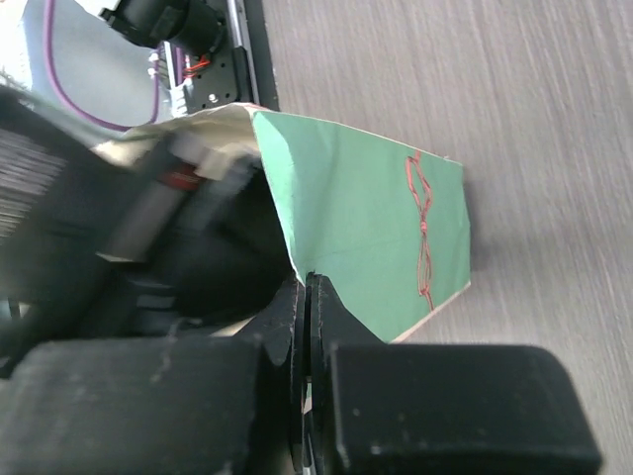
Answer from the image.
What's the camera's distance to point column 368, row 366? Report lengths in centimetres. 3 cm
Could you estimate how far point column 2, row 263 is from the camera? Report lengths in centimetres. 11 cm
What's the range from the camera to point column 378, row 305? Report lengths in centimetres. 18 cm
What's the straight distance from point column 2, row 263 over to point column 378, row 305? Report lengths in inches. 5 in
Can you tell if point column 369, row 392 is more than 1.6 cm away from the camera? yes
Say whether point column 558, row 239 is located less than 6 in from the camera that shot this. no
